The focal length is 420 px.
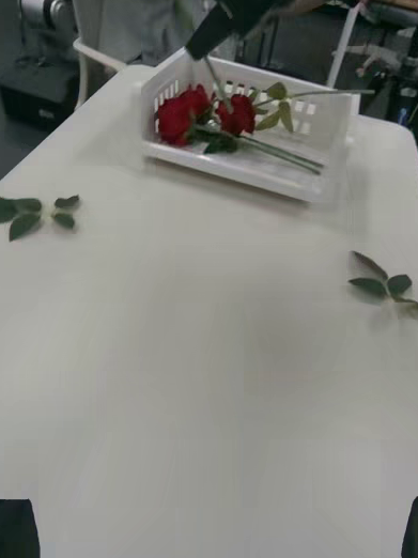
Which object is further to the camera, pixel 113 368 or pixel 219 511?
pixel 113 368

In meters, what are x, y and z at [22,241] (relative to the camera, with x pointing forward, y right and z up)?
(0.580, -0.252, 0.051)

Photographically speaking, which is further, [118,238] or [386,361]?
[118,238]

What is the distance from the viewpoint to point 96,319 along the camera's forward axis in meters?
0.499

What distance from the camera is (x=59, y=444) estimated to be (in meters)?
0.389

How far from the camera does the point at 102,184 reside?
0.698 meters

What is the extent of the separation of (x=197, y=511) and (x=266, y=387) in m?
0.151

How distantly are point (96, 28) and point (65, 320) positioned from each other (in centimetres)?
122.1

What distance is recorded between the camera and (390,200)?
0.781 metres

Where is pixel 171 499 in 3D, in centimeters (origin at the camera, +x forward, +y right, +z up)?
(36.4, -3.4, -19.8)

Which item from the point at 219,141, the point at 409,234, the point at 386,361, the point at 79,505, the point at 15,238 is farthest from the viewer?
the point at 219,141

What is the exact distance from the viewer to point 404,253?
2.188 feet

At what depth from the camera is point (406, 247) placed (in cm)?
68.2

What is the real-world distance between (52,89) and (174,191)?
186.4cm

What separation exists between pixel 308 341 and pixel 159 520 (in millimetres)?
266

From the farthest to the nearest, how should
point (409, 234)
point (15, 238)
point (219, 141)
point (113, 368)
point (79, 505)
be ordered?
point (219, 141) → point (409, 234) → point (15, 238) → point (113, 368) → point (79, 505)

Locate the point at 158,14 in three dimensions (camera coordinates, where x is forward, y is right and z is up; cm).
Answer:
(131.5, -15.1, 80.3)

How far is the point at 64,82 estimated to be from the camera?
7.458 ft

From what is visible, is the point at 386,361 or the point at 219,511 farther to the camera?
the point at 386,361

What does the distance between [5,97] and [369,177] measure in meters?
2.105

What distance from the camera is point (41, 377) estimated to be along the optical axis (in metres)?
0.436

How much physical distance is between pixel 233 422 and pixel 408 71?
1186 mm

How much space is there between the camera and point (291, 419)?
434 mm
